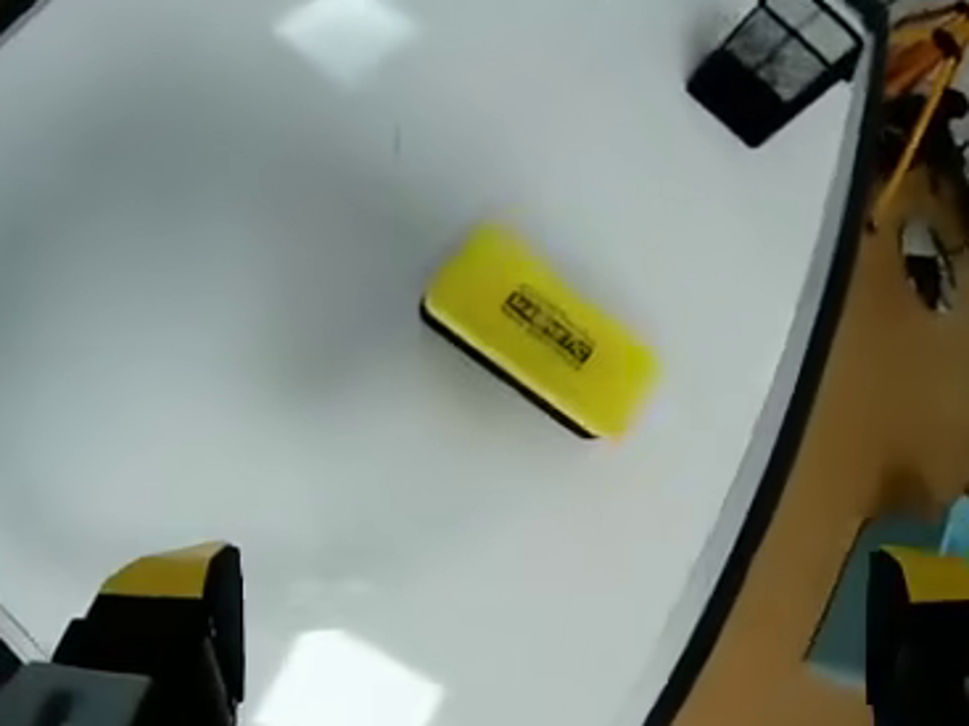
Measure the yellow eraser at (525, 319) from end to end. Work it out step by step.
Real size ≈ 11.0 cm
Opposite edges: (447, 261), (639, 405)
Apparent size = √((639 - 447)² + (405 - 261)²) = 240 px
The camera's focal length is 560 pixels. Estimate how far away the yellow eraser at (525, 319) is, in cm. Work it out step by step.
Depth = focal length · real size / apparent size = 560 · 11.0 / 240 = 25.7 cm
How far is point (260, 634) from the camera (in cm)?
19.1
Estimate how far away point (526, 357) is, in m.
0.244
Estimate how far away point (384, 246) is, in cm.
26.4
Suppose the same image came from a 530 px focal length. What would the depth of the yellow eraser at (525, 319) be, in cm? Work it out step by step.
Depth = focal length · real size / apparent size = 530 · 11.0 / 240 = 24.3 cm
